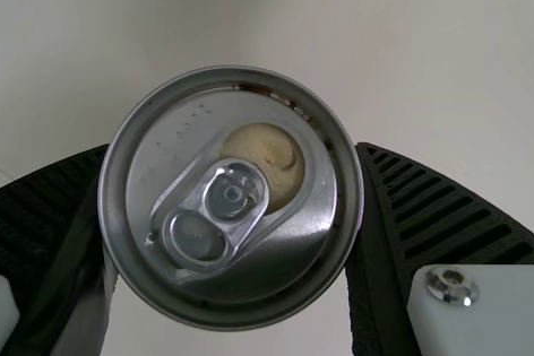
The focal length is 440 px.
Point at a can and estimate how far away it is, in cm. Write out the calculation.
Pixel: (230, 183)
Opposite edges: (98, 198), (362, 198)
Size in the image = 362 - 98 = 264 px
Real size ≈ 5.8 cm
Distance = focal length · real size / size in the image = 440 · 5.8 / 264 = 9.7 cm
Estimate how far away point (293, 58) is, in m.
0.255
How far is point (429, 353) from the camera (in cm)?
6.3
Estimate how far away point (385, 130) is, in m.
0.256
